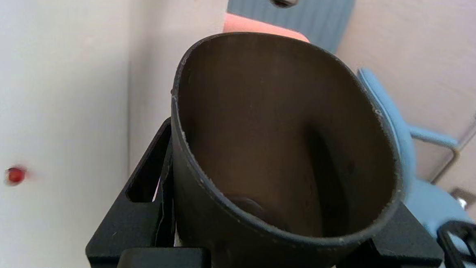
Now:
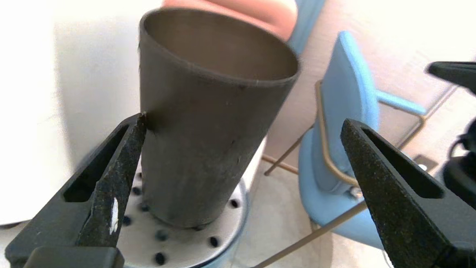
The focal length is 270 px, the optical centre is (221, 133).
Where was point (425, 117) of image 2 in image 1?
[458, 149]
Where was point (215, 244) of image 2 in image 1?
out of view
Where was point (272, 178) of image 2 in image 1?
hidden
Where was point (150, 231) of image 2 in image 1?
out of view
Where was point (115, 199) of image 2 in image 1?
on the gripper
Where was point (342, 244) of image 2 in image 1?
out of view
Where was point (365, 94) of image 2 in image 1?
[398, 134]
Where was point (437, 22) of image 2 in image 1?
[458, 54]
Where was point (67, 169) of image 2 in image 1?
hidden
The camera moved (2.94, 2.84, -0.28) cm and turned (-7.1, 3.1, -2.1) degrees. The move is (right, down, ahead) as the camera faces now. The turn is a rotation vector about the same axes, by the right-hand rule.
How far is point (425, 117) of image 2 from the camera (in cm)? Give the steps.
Same point in image 1: (458, 149)
Lens distortion: small
With the camera's turn undone = (458, 149) rotated by (7.1, -3.1, 2.1) degrees = (433, 124)
Disparity in x = 433 − 425 = 8 px, too small to triangulate
Depth by eye ≈ 115.9 cm
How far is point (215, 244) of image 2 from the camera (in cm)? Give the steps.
Same point in image 1: out of view, so can't triangulate
Depth by eye ≈ 18.9 cm
